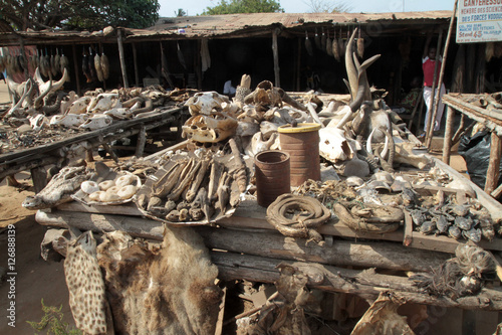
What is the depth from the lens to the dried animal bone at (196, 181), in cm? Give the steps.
Edge pixels: (207, 160), (187, 201)
Actual span across the view ≈ 39.5 cm
Span in the image = √((207 − 187)² + (201 − 160)²) = 46 px
Focal length ≈ 320 px
Depth = focal length × actual span / span in the image = 320 × 39.5 / 46 = 274.8 cm
